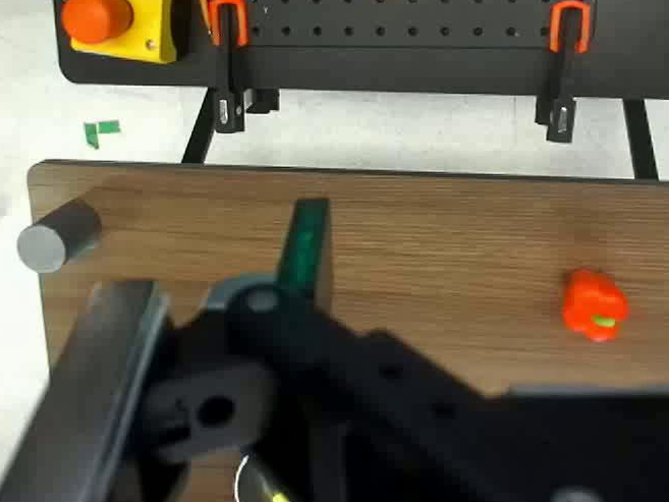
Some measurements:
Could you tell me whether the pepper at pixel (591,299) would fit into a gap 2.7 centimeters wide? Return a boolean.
false
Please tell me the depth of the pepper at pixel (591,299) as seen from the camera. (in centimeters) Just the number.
60.2
